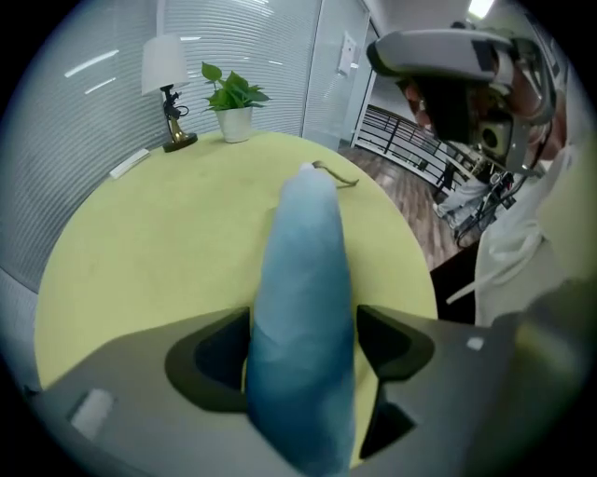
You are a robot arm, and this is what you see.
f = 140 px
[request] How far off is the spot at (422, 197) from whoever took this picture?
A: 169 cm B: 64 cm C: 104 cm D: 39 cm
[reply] A
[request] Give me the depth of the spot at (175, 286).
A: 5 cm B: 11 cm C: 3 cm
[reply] B
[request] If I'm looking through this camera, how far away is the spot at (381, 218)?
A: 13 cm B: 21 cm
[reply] B
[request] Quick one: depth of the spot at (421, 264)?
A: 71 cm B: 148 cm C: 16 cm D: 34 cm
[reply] C
